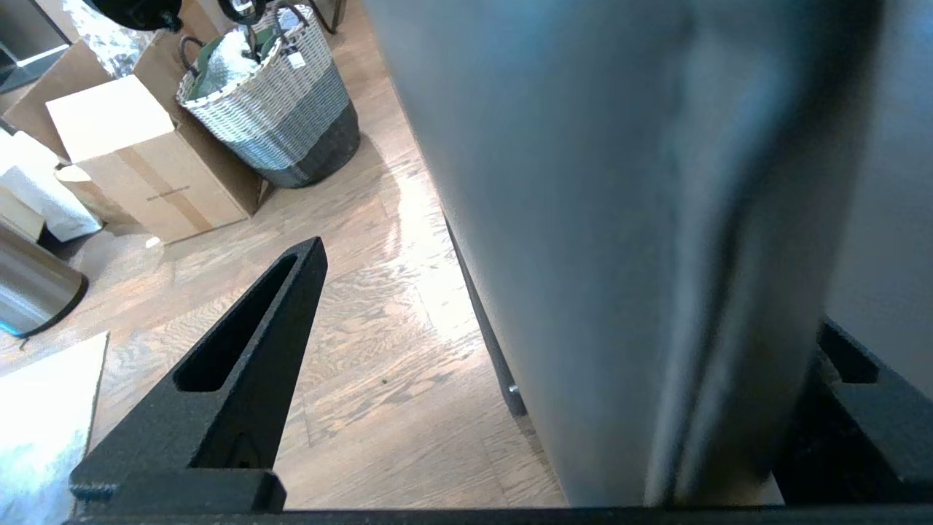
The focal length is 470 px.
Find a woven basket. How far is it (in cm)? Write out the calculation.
Position in the image: (280, 115)
Endpoints: (227, 145), (335, 66)
Size in the image = sqrt((335 - 227)**2 + (145 - 66)**2) = 134 px
True size ~ 37.0 cm
Distance from the camera = focal length * true size / size in the image = 470 * 37.0 / 134 = 129.8 cm
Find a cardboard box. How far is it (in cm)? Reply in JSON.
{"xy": [114, 126], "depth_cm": 114.5}
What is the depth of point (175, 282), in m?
1.292
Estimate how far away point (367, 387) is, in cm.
91.2
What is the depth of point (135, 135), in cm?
115.2
